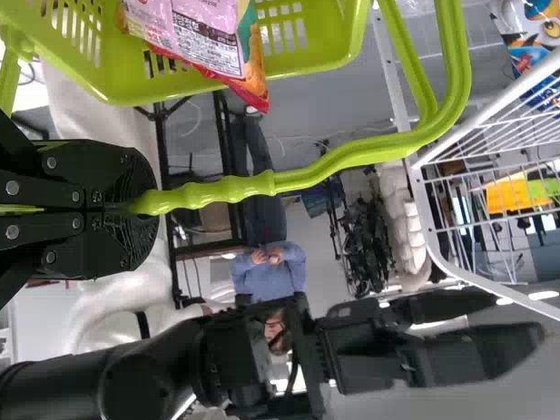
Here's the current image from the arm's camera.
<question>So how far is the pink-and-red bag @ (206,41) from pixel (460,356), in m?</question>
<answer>They're about 0.276 m apart.</answer>
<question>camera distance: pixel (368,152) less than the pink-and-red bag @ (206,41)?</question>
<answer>Yes.</answer>
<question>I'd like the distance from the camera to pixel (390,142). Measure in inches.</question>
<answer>That's 7.6 in.</answer>
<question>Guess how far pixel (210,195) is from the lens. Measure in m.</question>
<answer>0.199 m.</answer>
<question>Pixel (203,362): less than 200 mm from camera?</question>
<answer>No.</answer>
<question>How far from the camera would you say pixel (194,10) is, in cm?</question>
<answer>Roughly 25.0 cm.</answer>
